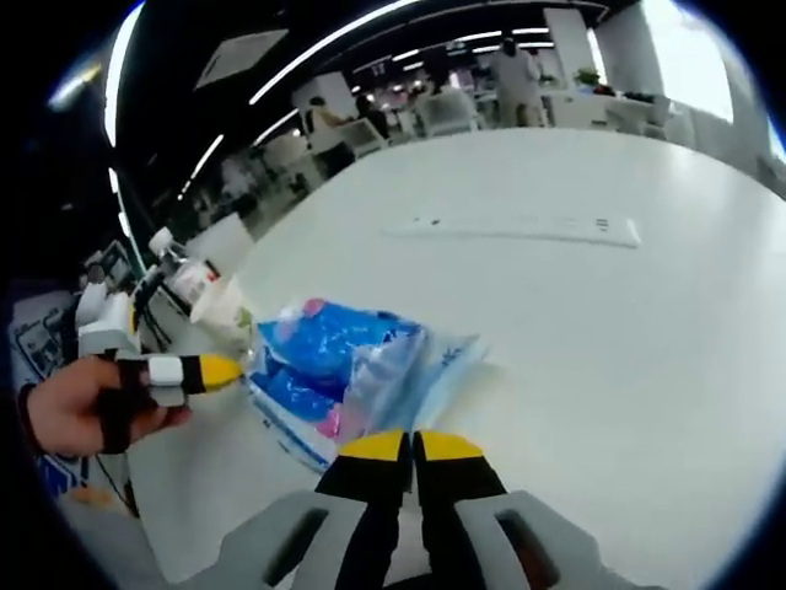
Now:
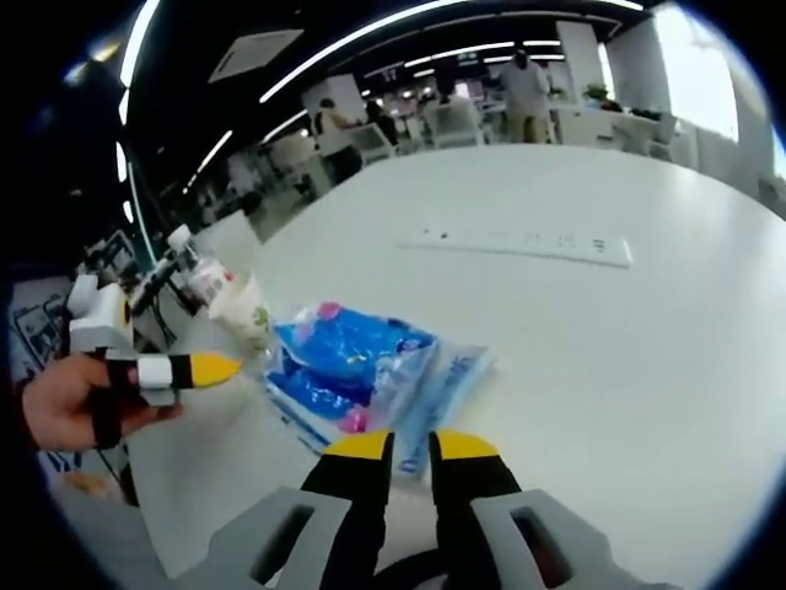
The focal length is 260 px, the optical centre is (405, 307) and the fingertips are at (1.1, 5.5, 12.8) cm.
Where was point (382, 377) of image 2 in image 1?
[358, 370]
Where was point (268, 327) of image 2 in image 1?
[251, 328]
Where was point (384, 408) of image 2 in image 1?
[364, 407]
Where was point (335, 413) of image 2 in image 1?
[314, 414]
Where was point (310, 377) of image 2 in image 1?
[291, 377]
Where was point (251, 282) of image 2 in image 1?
[232, 282]
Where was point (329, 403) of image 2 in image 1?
[309, 403]
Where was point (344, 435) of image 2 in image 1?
[324, 437]
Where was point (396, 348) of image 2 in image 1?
[382, 341]
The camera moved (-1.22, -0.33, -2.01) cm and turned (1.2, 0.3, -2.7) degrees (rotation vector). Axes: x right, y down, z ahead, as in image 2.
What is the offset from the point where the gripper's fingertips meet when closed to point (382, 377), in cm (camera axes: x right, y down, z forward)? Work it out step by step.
Same point in image 1: (358, 370)
Lens distortion: small
Corrected for the turn = (358, 370) rotated by (-1.2, -0.3, 2.7) degrees = (353, 374)
Shift in x = 353 - 382 = -29 px
Pixels from centre = 353 - 405 = -52 px
Depth = (focal length * move right - pixels from centre * move ahead) / shift = (260 * (-1.22) - (-52) * (-2.01)) / (-29) = (-317.2 - 104.52) / (-29) = -421.72 / (-29) = 14.5 cm
Right of the camera ~ -1.3 cm
Down from the camera ~ 4.1 cm
Offset = (right, down, depth) - fingertips = (-1.3, 4.1, 14.5) - (1.1, 5.5, 12.8) = (-2.4, -1.4, 1.7) cm
If I closed now, would that point be between the fingertips? no
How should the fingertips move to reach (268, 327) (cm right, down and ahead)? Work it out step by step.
Same point in image 1: (251, 328)
Lens distortion: too large to triangulate
Estimated depth ~ 26.1 cm
Right of the camera ~ -15.3 cm
Down from the camera ~ 2.3 cm
Offset = (right, down, depth) - fingertips = (-15.3, 2.3, 26.1) - (1.1, 5.5, 12.8) = (-16.4, -3.2, 13.3) cm
If I closed now, would that point be between the fingertips? no
